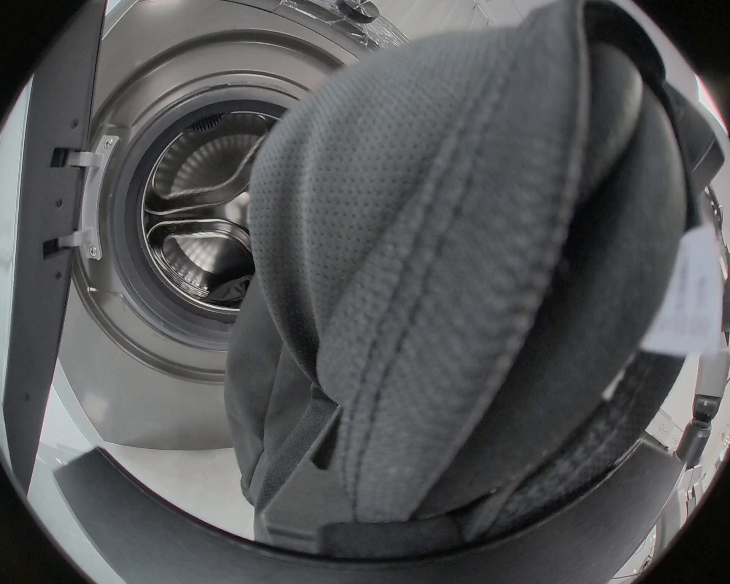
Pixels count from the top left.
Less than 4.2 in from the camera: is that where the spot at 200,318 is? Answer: no
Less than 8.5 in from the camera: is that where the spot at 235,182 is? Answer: no
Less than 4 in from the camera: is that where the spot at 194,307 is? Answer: no
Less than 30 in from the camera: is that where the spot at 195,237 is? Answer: yes
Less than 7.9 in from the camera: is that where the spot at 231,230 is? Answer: no
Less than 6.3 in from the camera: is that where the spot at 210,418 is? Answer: no
